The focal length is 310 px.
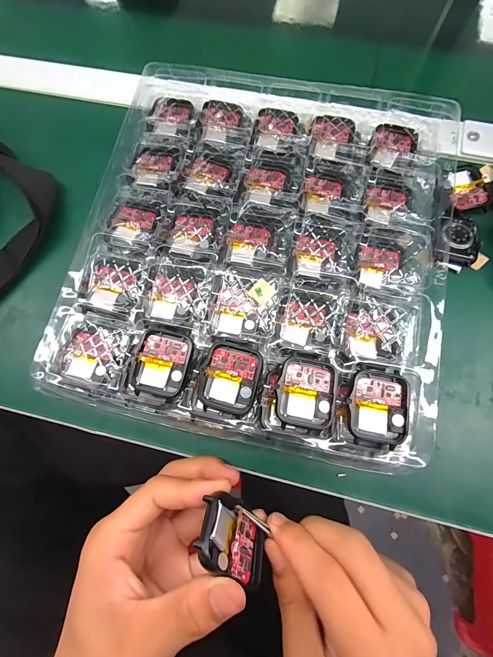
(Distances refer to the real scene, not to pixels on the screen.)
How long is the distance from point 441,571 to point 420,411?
974 millimetres

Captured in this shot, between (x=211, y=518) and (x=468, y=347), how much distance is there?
0.724 feet

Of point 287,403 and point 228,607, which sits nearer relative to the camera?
point 228,607

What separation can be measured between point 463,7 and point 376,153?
21.11 inches

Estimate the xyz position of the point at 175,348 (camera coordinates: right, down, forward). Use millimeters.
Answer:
(-49, 14, 213)

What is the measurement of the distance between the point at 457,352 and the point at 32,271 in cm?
35.4

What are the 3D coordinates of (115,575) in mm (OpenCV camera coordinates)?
(-70, 131, 164)

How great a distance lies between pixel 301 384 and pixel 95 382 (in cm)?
14.7

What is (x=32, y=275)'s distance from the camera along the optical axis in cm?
26.5

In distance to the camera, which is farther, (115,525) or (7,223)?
(7,223)

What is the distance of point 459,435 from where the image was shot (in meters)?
0.22

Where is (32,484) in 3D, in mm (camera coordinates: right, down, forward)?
(-205, 149, 294)

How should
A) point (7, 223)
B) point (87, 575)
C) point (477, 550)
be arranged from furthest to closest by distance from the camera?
point (477, 550) > point (7, 223) > point (87, 575)

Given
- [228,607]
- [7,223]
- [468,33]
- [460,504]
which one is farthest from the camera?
[468,33]

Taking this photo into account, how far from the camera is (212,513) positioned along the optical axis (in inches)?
6.46

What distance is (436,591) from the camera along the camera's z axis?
2.683 ft

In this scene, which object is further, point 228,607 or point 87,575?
point 87,575

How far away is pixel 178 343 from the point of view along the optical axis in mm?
214

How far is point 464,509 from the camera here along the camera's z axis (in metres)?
0.21

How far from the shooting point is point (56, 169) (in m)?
0.33

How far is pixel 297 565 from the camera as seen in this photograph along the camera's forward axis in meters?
0.16

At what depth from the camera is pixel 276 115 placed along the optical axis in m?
0.27

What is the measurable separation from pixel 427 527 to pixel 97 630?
100.5 centimetres
